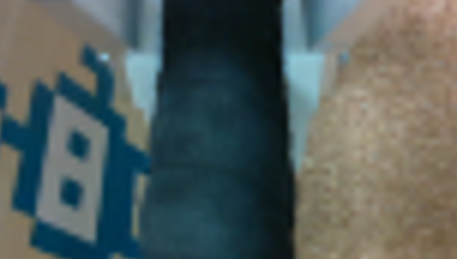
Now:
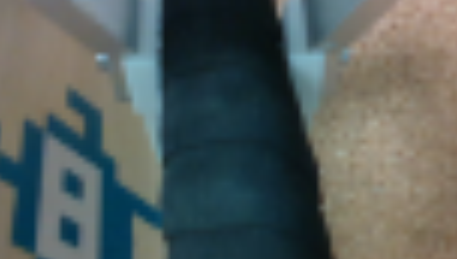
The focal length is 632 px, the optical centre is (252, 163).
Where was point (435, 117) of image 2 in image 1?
out of view
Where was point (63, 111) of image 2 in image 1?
moved
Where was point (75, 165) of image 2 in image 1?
moved
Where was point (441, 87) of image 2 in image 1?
out of view
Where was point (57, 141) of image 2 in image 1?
moved
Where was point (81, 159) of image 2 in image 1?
moved
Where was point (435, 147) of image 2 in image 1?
out of view
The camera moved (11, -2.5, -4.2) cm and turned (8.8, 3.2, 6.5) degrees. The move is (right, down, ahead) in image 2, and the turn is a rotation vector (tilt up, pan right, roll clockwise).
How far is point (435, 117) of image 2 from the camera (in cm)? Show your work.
Same point in image 1: out of view, so can't triangulate
Depth by eye ≈ 28.1 cm
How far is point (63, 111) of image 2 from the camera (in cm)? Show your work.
Same point in image 1: it moved, so can't triangulate
Depth by eye ≈ 15.6 cm
